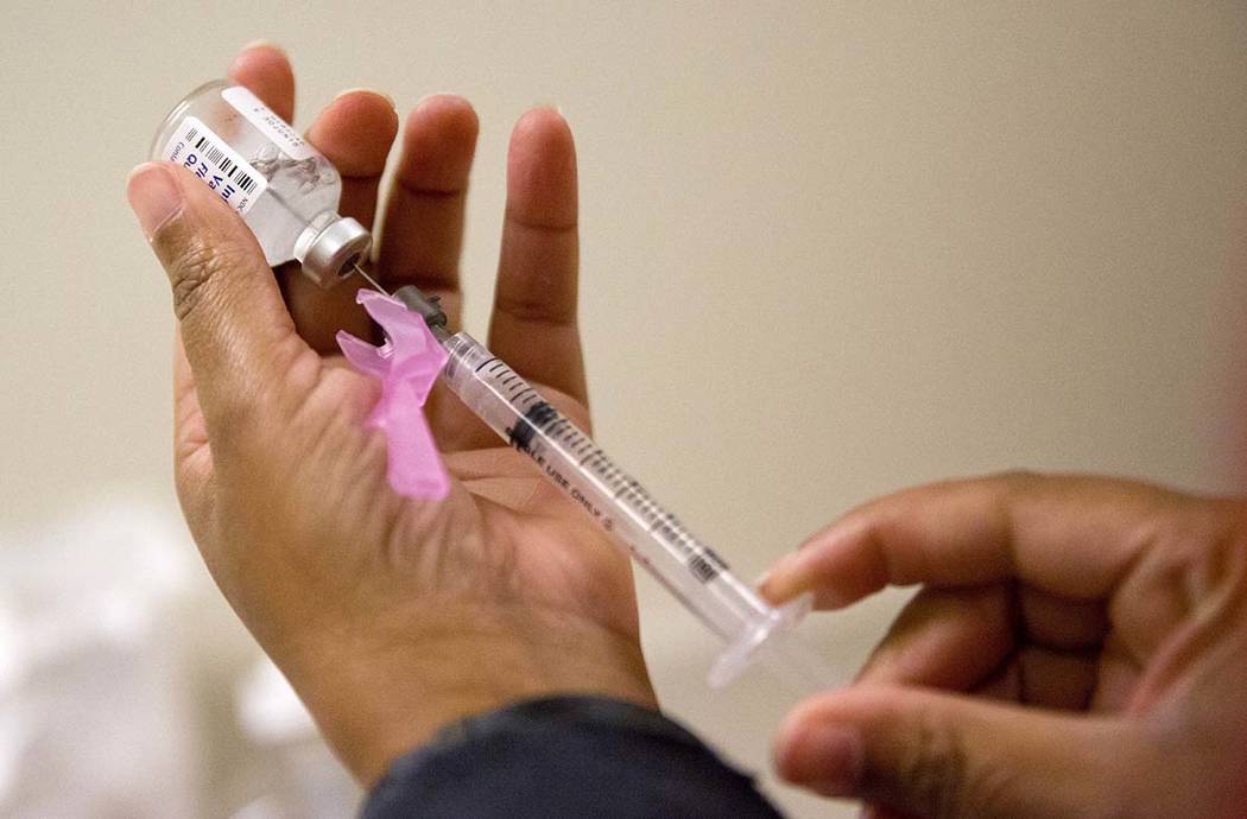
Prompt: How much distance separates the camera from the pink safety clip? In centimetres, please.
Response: 32.2

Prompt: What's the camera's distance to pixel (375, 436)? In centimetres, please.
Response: 31.2

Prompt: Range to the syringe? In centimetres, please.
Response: 31.1

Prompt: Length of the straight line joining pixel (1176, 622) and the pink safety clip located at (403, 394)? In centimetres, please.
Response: 14.0

